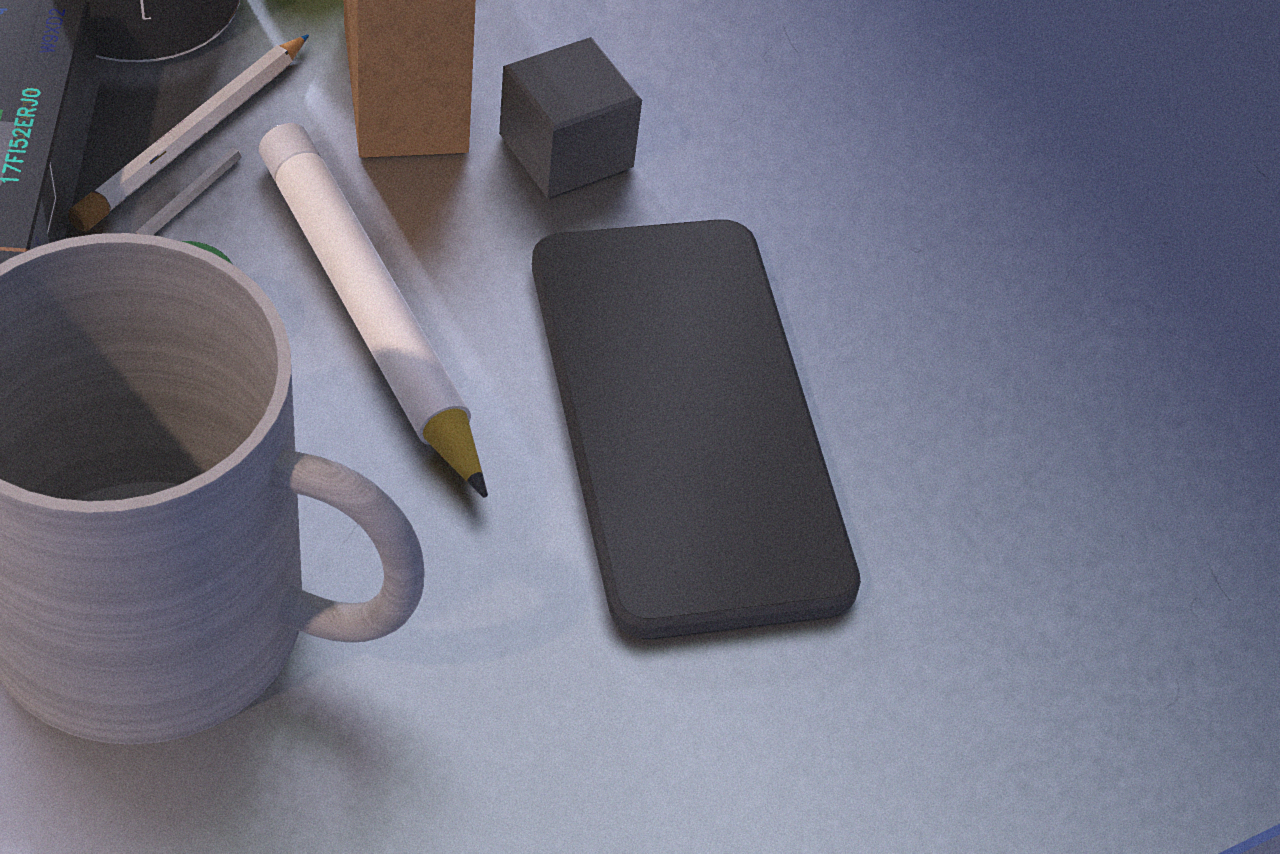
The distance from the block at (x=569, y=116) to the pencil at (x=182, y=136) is 0.121 metres.
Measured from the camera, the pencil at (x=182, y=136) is 0.689 metres away.
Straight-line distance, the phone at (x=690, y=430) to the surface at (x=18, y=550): 0.205 metres.
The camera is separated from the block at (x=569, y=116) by 0.676 metres.
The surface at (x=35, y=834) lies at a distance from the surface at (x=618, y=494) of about 0.179 metres.
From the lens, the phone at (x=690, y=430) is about 0.635 metres away.
